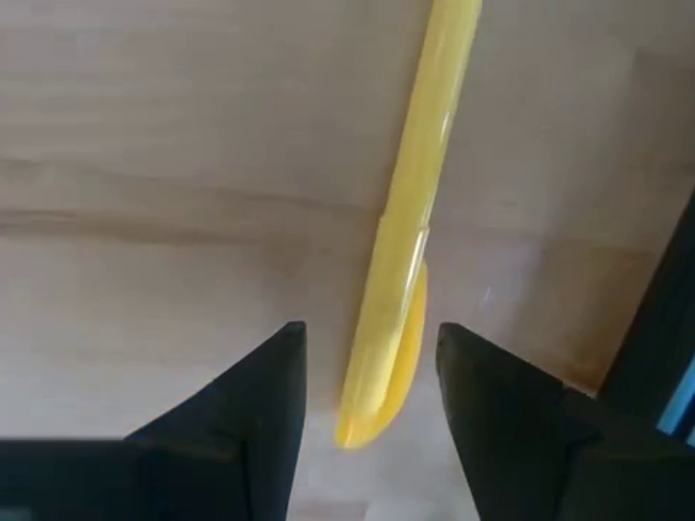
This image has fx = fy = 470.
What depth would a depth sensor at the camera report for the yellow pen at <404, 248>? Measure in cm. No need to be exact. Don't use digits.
eleven centimetres
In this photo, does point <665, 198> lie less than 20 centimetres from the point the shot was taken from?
yes
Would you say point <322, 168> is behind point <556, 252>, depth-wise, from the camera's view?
no
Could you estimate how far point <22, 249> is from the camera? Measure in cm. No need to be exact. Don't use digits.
ten centimetres
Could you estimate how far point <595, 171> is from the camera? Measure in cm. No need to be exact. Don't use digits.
twelve centimetres
